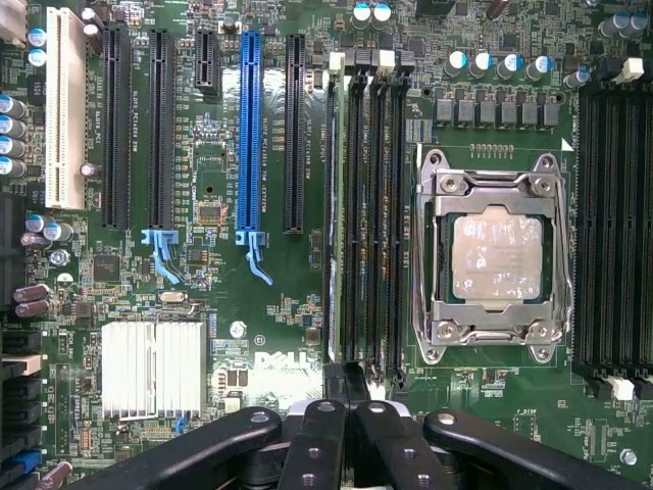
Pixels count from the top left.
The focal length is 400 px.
**Give me the range from the camera to the spot at pixel (x=99, y=380).**
18.8 centimetres.

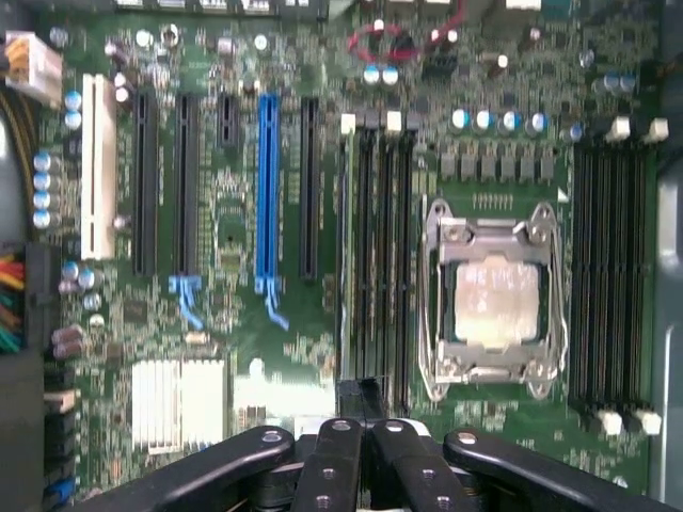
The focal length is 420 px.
**Give me the range from the camera to the spot at pixel (x=253, y=222).**
21.4 centimetres.

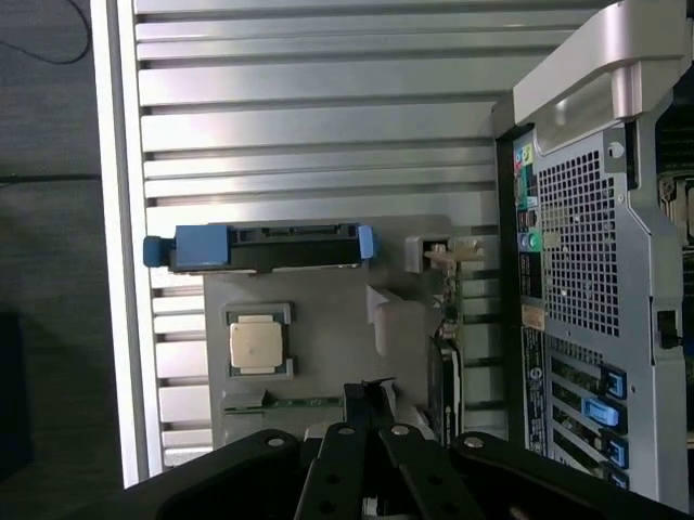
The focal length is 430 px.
**Give me the range from the camera to the spot at pixel (x=200, y=423).**
38.0 centimetres.

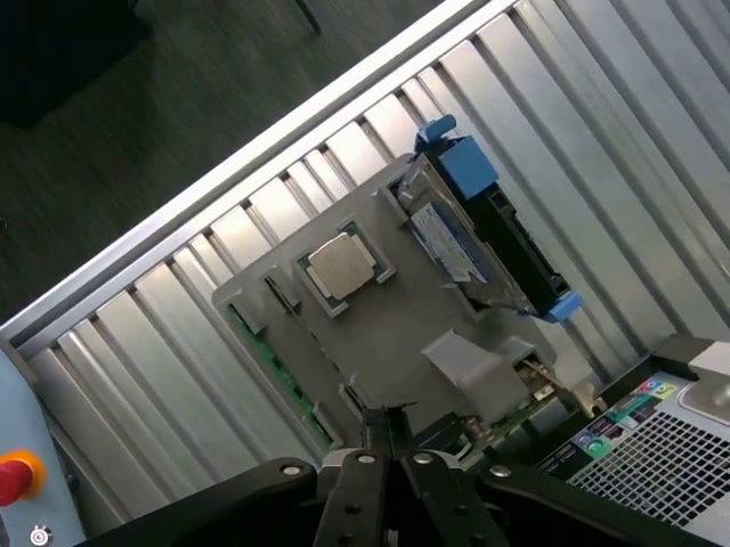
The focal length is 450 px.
**Give me the range from the camera to the spot at pixel (x=379, y=490).**
8.9 centimetres.

